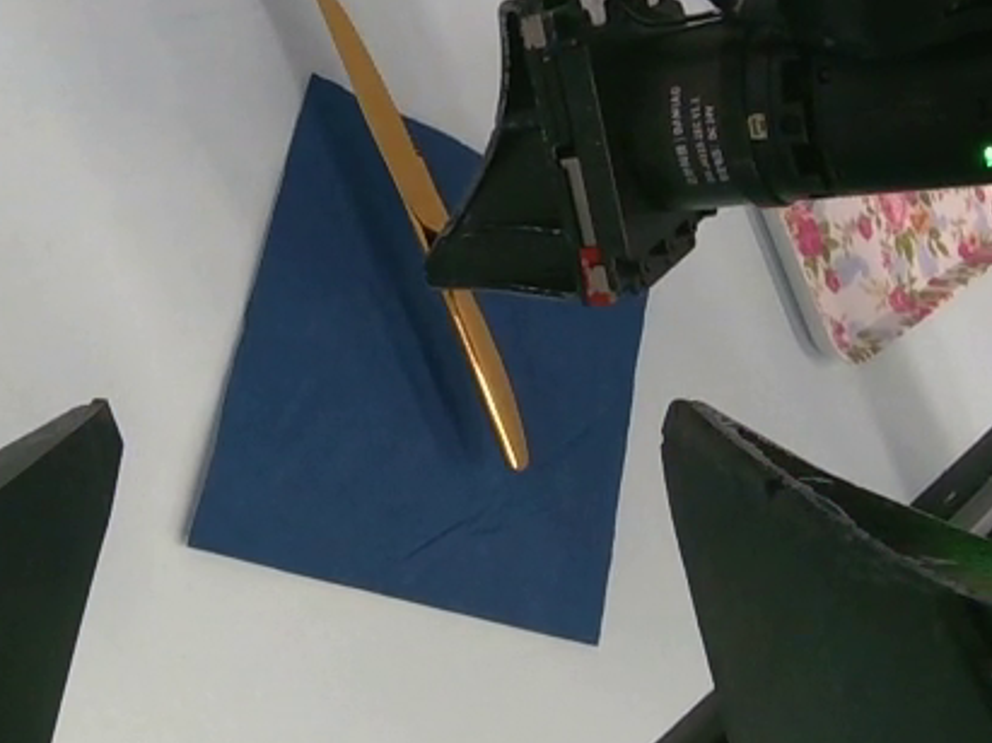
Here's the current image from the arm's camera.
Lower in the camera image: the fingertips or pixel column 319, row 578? pixel column 319, row 578
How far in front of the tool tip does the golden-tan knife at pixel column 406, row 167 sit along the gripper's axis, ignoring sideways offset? about 218 mm
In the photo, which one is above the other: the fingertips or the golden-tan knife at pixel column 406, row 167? the golden-tan knife at pixel column 406, row 167
